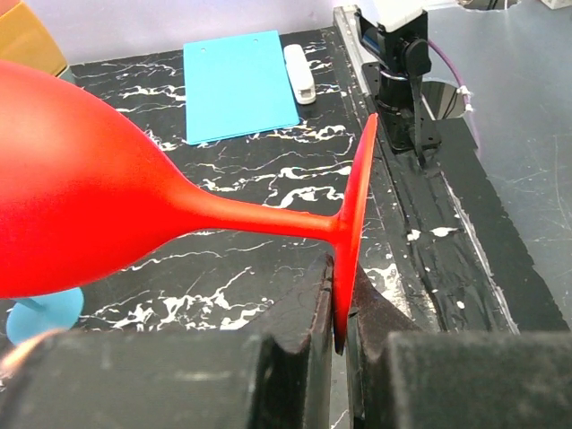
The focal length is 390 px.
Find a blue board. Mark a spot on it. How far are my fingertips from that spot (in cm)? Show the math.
Where the fingertips would meet: at (338, 263), depth ~ 14.9 cm
Blue board: at (238, 92), depth ~ 59.4 cm
Ahead = object depth - fingertip depth = 59.4 - 14.9 = 44.5 cm
Right of the fingertips ~ -16.0 cm
Down from the fingertips ~ -20.9 cm
Distance = sqrt(ahead**2 + right**2 + down**2) = sqrt(44.5**2 + (-16.0)**2 + (-20.9)**2) = 51.7 cm
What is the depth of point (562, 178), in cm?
49.2
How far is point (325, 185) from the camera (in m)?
0.494
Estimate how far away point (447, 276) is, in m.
0.420
